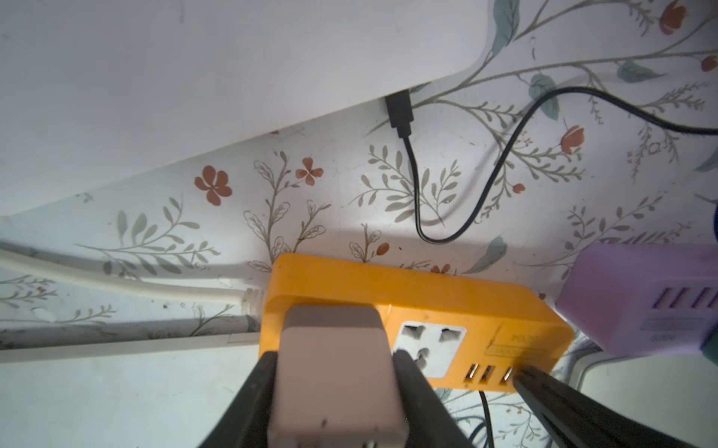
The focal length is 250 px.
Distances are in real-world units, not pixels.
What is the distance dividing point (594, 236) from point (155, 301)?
0.784 ft

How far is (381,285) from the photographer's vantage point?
11.8 centimetres

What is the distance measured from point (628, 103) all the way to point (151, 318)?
0.252m

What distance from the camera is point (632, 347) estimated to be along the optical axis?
123mm

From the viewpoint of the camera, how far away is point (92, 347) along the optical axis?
0.143m

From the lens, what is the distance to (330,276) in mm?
118

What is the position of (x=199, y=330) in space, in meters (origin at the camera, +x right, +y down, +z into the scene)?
(-0.083, 0.059, 0.146)

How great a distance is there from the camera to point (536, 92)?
10.6cm

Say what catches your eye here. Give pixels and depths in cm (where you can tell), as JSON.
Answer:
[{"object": "laptop charger", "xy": [334, 373]}, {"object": "orange power strip", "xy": [447, 295], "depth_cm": 12.1}]

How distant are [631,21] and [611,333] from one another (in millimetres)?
135

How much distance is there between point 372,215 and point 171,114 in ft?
0.296

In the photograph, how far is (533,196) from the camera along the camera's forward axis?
0.406 ft

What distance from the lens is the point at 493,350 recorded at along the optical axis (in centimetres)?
12.3

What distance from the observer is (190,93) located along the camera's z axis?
9.0 cm

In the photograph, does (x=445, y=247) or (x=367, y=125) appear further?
(x=445, y=247)

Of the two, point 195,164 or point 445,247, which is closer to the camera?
point 195,164

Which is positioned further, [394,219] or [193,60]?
[394,219]

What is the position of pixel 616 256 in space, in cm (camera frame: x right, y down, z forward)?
(14.9, 1.7, 13.7)
